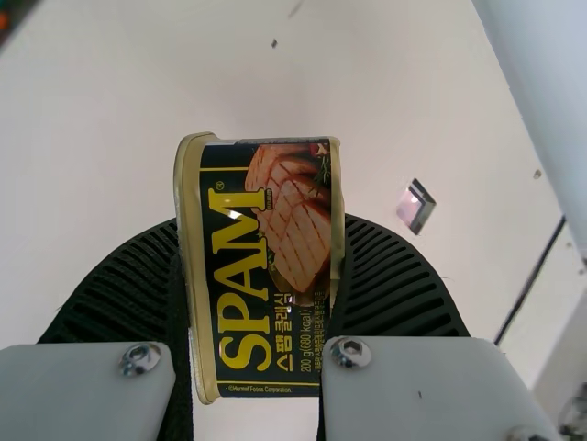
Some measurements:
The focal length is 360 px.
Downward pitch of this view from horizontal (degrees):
54°
